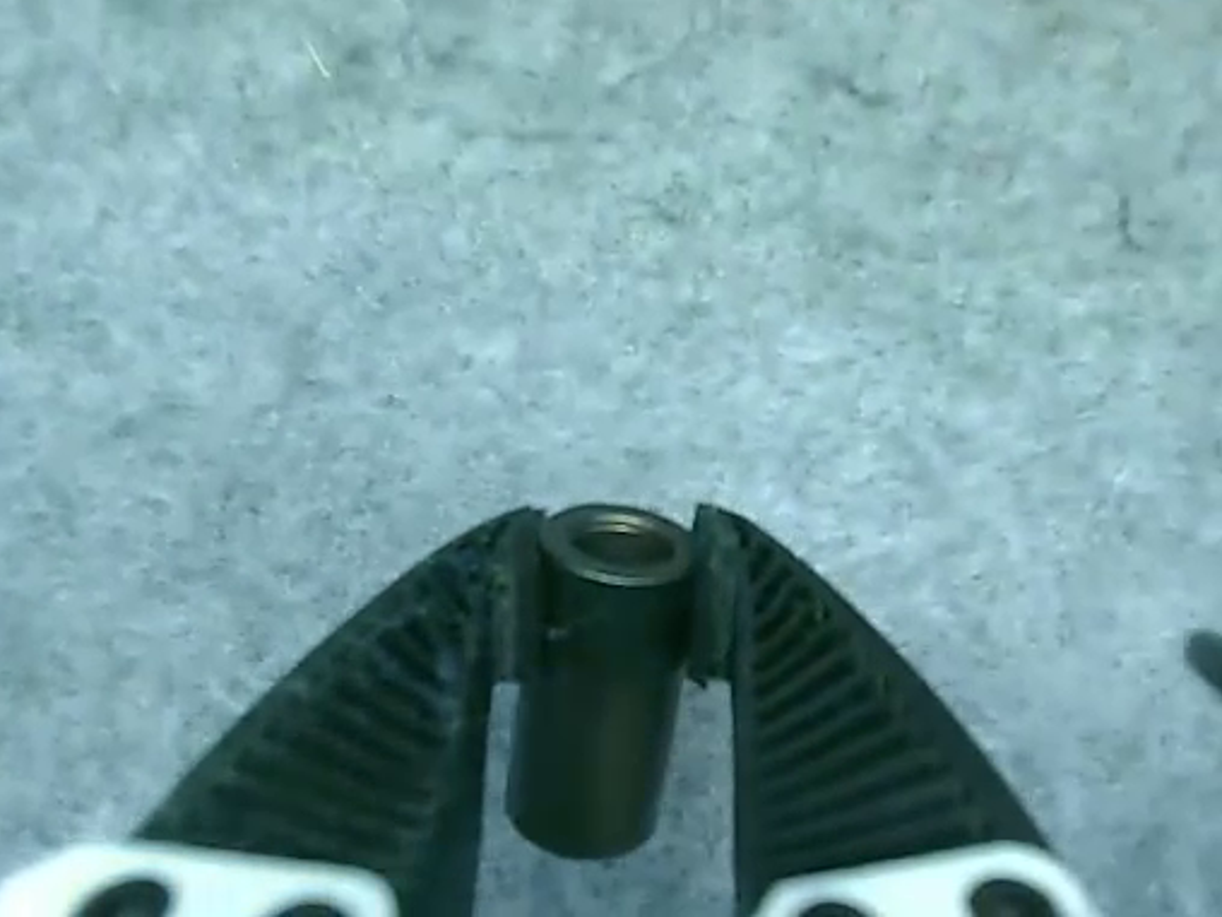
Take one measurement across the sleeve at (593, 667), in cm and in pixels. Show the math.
Physical span ≈ 3.7 cm
Opposite edges: (576, 858), (608, 506)
Apparent span = √((608 - 576)² + (858 - 506)²) = 353 px
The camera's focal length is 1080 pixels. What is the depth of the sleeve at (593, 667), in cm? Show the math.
Depth = focal length × physical span / apparent span = 1080 × 3.7 / 353 = 11.3 cm
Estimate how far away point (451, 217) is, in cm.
15.8
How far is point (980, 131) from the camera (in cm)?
15.1
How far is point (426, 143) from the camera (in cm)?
15.7
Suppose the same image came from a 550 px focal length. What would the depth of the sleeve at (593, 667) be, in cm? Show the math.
Depth = focal length × physical span / apparent span = 550 × 3.7 / 353 = 5.8 cm
